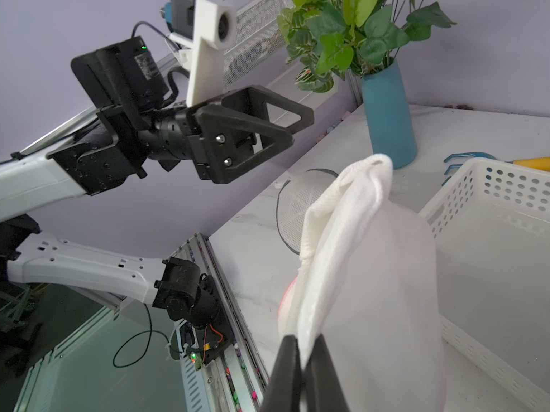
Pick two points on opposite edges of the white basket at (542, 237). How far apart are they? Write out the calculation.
Real size ≈ 27.7 cm
Opposite edges: (534, 169), (534, 411)
Apparent size = 411 − 169 = 242 px
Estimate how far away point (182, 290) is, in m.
0.437
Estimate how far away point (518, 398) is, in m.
0.262
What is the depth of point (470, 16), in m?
0.485
